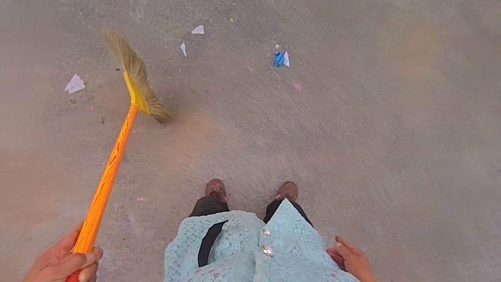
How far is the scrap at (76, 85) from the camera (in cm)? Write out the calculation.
Opposite edges: (79, 76), (68, 93)
True size ≈ 9.6 cm
Apparent size = sqrt((79 - 68)^2 + (93 - 76)^2) = 20 px
Focal length ≈ 230 px
Distance from the camera = focal length * true size / apparent size = 230 * 9.6 / 20 = 110.4 cm
